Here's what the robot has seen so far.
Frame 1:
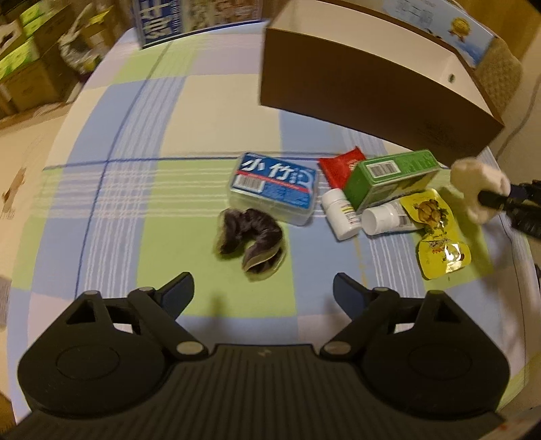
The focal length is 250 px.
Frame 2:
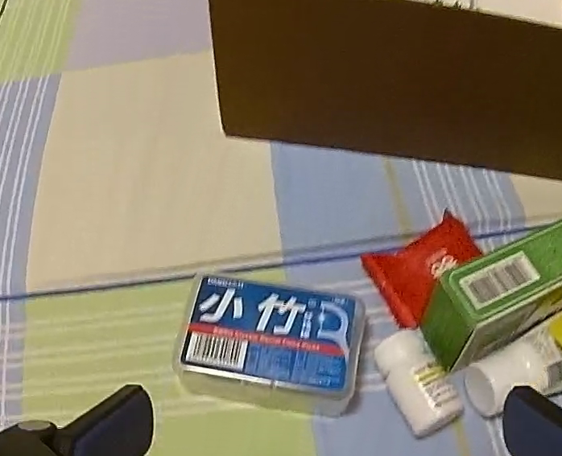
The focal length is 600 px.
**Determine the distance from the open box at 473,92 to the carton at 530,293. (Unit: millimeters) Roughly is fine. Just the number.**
113

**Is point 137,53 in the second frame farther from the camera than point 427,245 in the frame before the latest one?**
yes

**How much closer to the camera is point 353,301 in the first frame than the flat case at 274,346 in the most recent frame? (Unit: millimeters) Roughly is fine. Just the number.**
155

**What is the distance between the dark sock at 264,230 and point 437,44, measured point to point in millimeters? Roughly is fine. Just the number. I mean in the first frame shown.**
495

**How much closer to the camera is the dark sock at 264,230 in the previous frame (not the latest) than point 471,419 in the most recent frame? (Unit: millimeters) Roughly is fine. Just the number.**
66

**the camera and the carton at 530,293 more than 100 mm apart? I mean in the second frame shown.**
yes

